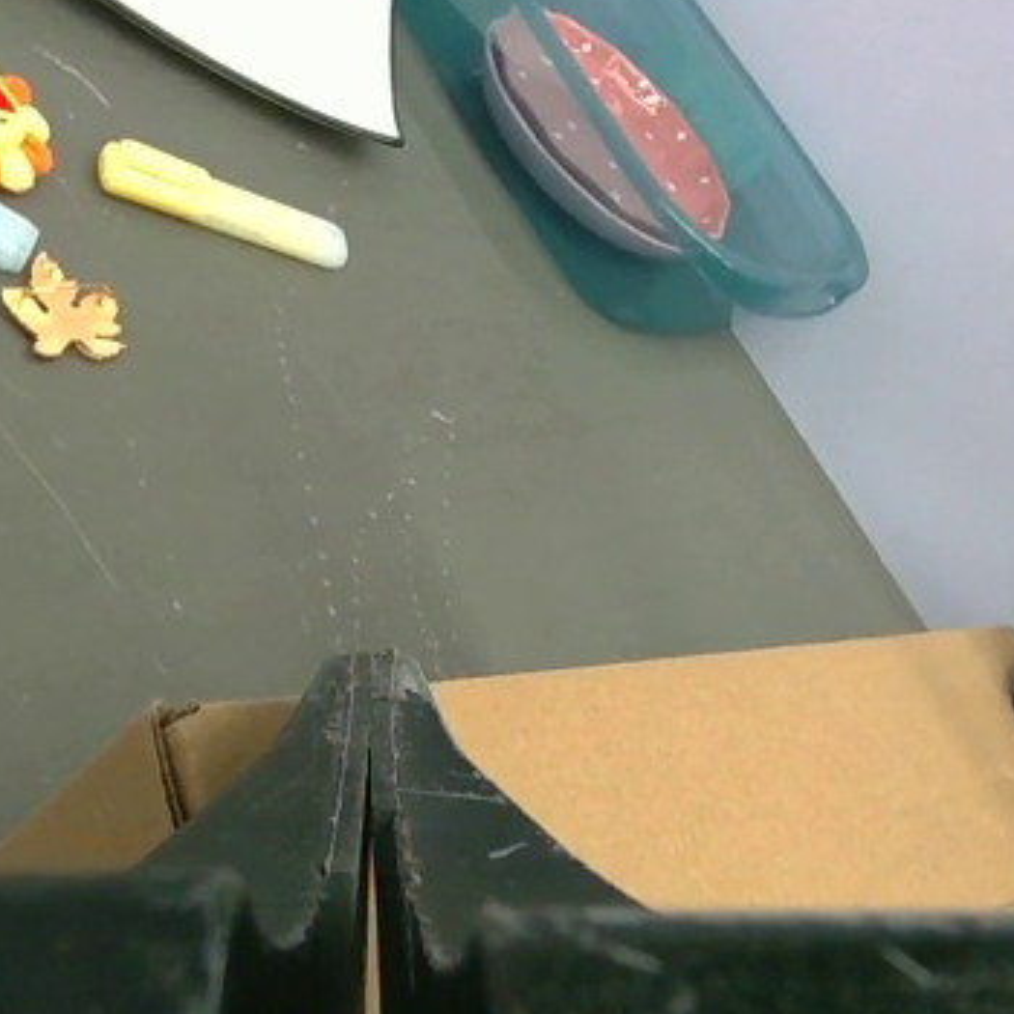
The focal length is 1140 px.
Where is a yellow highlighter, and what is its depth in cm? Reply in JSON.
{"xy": [146, 175], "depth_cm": 46.2}
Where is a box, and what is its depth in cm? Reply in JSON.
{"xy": [832, 774], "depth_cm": 21.7}
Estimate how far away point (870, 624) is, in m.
0.66
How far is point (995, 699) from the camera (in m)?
0.28
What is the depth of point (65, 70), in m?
0.49
